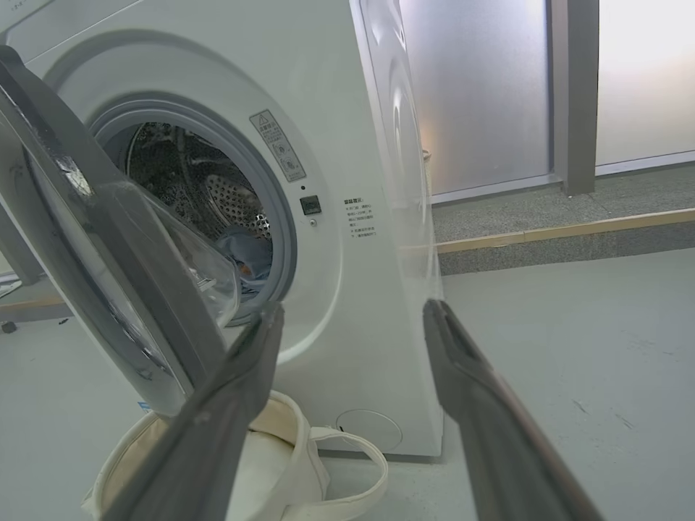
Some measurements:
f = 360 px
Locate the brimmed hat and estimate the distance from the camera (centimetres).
I don't see the brimmed hat anywhere in the frame.

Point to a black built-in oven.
The camera can't see the black built-in oven from here.

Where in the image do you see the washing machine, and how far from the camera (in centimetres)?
<340, 108>, 36.9 cm

